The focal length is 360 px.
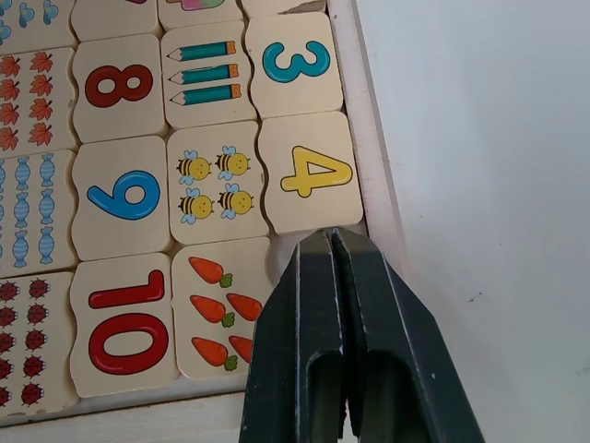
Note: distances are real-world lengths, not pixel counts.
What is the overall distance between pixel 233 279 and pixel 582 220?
0.104 metres

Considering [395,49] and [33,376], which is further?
[395,49]

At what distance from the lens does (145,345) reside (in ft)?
0.317

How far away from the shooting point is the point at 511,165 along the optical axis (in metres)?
0.109

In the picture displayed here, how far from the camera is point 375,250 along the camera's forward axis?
88 mm

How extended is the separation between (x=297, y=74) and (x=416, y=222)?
5.8 centimetres

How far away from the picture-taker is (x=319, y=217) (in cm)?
10.4

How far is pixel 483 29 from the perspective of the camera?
4.66 inches

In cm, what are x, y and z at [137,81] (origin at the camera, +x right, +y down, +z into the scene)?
(-4.9, -4.4, 11.2)

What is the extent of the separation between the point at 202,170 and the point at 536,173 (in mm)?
101

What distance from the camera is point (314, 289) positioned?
7.1cm

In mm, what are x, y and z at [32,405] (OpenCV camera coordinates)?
(-70, 49, 95)

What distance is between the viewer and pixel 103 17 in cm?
11.7

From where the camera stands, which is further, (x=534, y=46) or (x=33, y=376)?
(x=534, y=46)

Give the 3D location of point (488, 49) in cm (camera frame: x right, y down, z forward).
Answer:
(6.4, -5.6, 11.7)

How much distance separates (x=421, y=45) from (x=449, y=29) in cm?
1.2

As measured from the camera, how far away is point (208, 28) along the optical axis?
11.6 cm

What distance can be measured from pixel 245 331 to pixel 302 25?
0.317ft

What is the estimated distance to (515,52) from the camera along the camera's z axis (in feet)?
0.382
